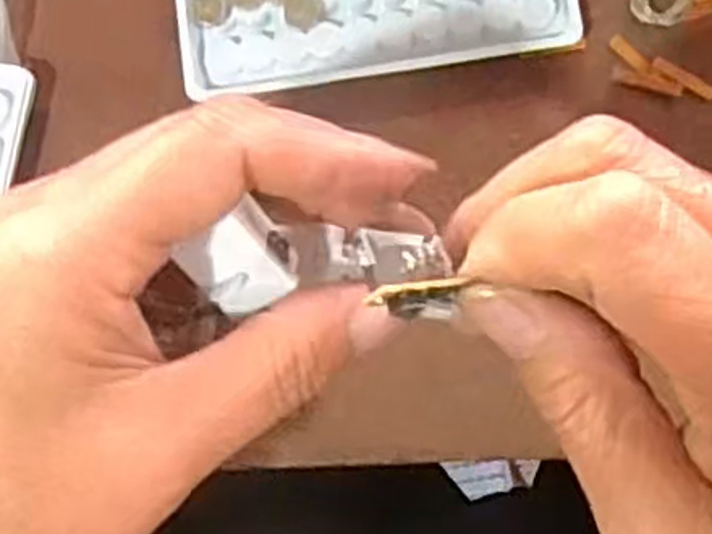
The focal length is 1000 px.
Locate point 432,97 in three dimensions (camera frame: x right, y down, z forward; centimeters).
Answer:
(2.5, -5.5, 32.5)

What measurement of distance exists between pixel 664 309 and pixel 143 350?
0.10 metres

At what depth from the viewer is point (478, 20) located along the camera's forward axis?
325 millimetres

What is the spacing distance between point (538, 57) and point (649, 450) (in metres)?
0.17

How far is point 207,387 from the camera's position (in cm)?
20.3

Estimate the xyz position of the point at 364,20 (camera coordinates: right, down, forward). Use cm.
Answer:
(0.3, -8.2, 33.0)

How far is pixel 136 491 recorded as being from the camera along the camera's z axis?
0.653 ft

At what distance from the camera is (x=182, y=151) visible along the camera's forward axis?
0.640 feet

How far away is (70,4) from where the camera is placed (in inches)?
13.68

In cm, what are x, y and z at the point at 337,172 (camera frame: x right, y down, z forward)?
(-0.4, -2.0, 21.1)

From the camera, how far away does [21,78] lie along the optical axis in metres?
0.33

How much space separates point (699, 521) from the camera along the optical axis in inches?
7.24

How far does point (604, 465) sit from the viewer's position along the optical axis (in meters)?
0.19

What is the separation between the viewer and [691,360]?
6.46 inches

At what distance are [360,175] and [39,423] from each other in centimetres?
8.2
